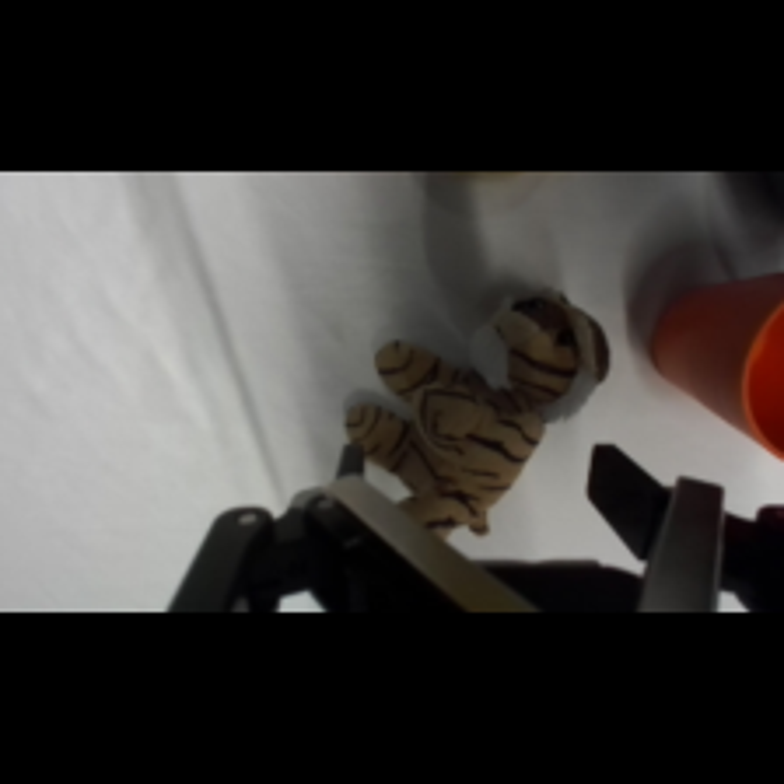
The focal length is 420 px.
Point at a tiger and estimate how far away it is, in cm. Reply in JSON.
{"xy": [474, 411], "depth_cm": 17.6}
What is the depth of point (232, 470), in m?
0.26
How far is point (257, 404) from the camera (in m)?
0.25
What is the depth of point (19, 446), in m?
0.26
